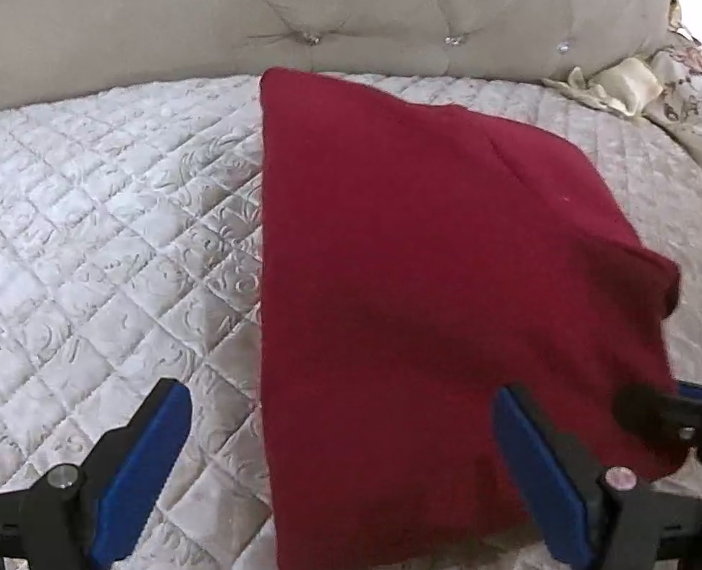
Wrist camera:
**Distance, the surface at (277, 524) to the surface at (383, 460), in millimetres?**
43 millimeters

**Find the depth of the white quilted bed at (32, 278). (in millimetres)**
211 millimeters

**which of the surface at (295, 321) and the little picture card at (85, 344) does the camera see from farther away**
little picture card not found

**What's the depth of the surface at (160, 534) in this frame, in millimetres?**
142 millimeters

